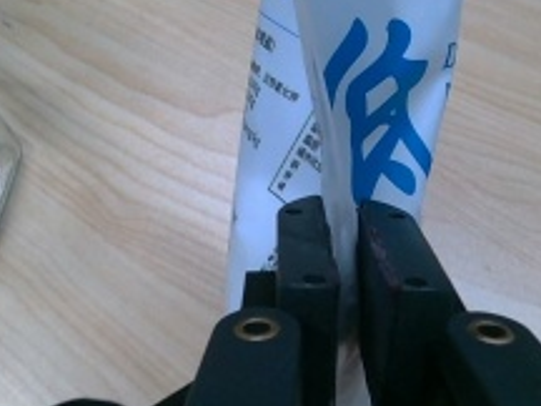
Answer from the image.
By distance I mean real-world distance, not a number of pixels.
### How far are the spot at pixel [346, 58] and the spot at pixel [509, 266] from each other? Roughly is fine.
15 cm

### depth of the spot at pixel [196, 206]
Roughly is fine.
23 cm

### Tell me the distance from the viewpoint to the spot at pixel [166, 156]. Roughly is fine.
25 cm

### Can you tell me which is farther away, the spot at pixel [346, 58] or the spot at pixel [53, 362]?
the spot at pixel [53, 362]

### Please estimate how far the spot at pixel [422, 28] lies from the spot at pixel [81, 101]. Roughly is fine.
21 cm

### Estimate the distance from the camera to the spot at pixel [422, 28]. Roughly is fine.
10 cm

